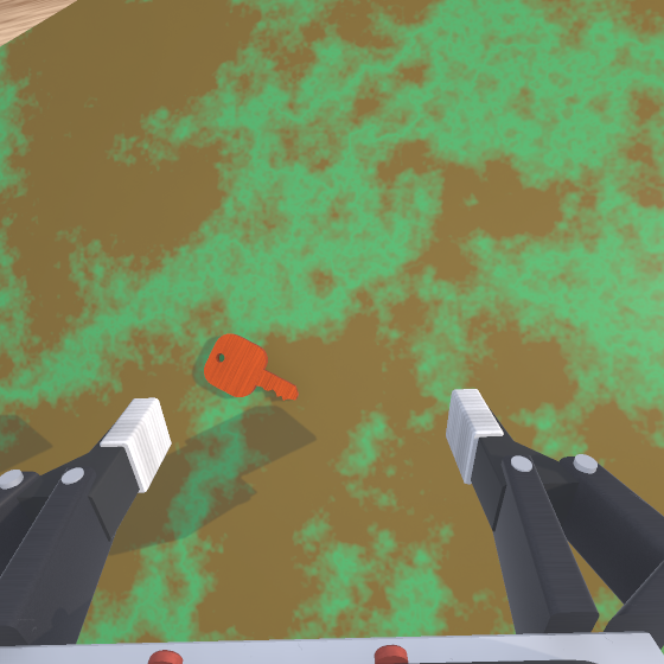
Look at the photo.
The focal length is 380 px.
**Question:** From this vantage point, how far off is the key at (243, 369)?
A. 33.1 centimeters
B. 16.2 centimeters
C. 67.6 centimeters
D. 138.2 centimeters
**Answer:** B. 16.2 centimeters

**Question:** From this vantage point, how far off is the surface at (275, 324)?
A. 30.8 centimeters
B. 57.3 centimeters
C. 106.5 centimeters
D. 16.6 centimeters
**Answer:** D. 16.6 centimeters

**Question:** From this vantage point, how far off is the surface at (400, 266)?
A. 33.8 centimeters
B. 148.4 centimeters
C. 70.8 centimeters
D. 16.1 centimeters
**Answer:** D. 16.1 centimeters

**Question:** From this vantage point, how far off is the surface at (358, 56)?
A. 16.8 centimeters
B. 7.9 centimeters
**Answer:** A. 16.8 centimeters

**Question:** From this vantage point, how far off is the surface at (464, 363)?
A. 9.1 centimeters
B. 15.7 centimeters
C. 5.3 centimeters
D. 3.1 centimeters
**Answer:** B. 15.7 centimeters

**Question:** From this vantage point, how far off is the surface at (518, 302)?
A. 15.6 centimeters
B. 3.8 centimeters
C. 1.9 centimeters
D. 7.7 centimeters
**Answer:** A. 15.6 centimeters

